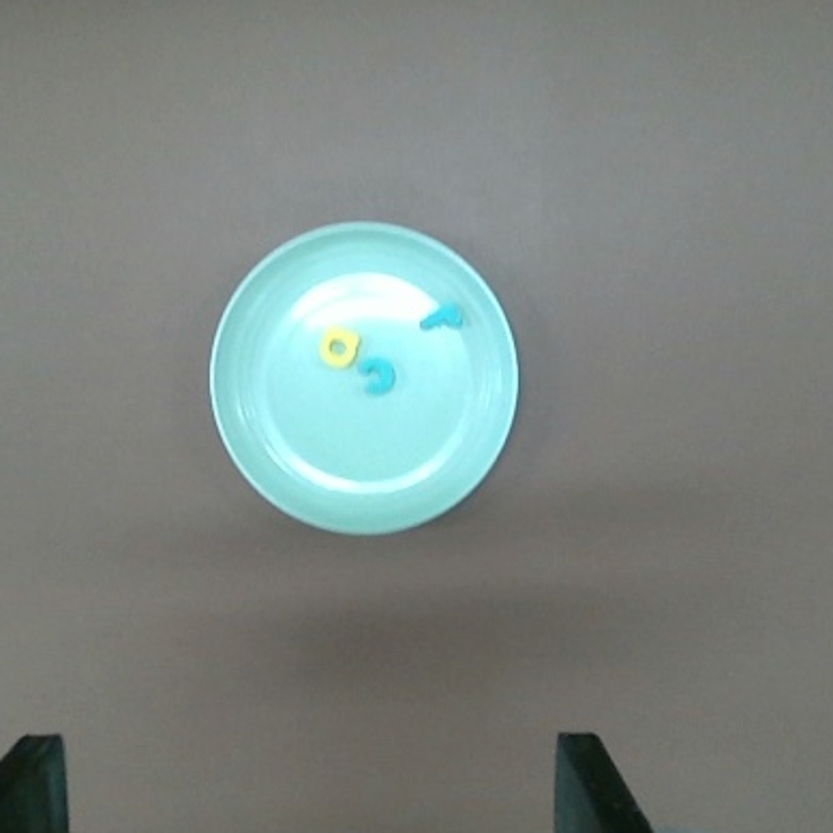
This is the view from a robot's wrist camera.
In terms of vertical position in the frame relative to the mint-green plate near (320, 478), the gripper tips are further down.
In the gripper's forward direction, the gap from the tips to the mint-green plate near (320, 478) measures 39.5 centimetres.
